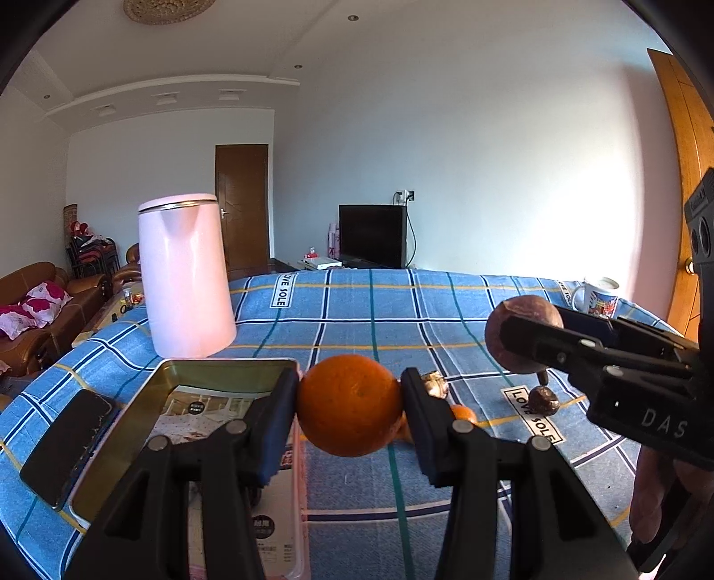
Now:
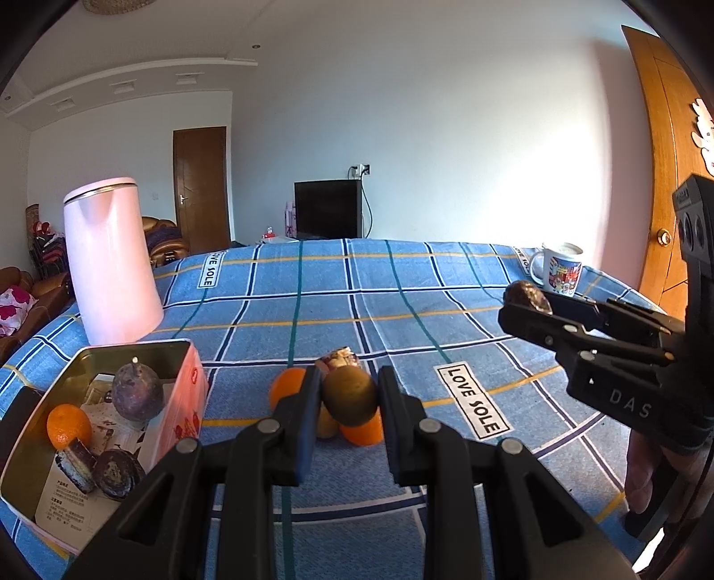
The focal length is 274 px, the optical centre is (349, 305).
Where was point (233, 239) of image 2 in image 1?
[272, 256]
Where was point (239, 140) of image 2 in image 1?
[282, 159]
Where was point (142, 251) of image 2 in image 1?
[221, 267]
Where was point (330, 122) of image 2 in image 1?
[374, 146]
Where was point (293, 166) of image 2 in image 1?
[336, 189]
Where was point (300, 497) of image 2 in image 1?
[410, 497]
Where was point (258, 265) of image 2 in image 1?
[331, 290]
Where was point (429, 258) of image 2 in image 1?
[485, 290]
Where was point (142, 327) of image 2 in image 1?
[218, 342]
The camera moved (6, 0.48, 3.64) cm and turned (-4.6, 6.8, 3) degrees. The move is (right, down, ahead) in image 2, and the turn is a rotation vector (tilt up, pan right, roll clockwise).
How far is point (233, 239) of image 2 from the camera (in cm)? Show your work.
In image 1: (272, 256)
Lens distortion: too large to triangulate
Depth by eye: about 417.6 cm
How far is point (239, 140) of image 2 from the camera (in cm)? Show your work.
In image 1: (282, 159)
Lens distortion: too large to triangulate
Depth by eye: about 321.6 cm
